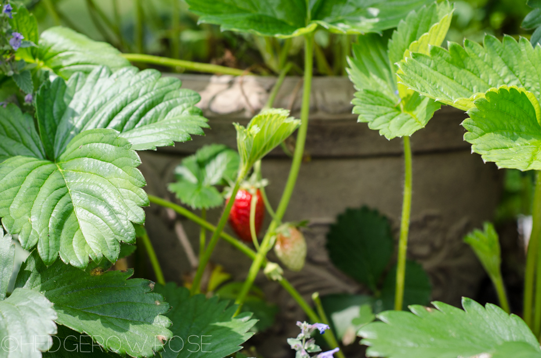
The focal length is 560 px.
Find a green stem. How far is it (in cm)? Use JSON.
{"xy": [293, 170], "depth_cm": 31.2}
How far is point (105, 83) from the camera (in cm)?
27.9
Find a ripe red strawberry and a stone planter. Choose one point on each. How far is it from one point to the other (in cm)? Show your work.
Ripe red strawberry: at (244, 214), depth ≈ 33.4 cm
Stone planter: at (340, 188), depth ≈ 36.3 cm
Gap in the image plane ≈ 6.3 cm
Depth gap = 36.3 − 33.4 = 2.9 cm
Total distance = √(gap in the image plane² + depth gap²) = √(6.3² + 2.9²) = 6.9 cm
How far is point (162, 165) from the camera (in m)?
0.377
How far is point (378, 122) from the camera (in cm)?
25.9
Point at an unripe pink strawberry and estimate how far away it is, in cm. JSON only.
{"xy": [290, 247], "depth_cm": 31.2}
